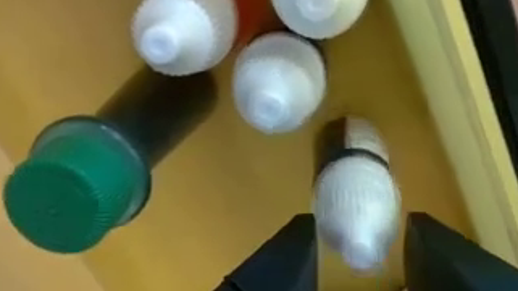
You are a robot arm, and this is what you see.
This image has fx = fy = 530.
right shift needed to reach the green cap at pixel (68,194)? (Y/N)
N
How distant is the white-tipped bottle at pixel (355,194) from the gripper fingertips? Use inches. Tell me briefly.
The distance separating the white-tipped bottle at pixel (355,194) from the fingertips is 0.5 inches.
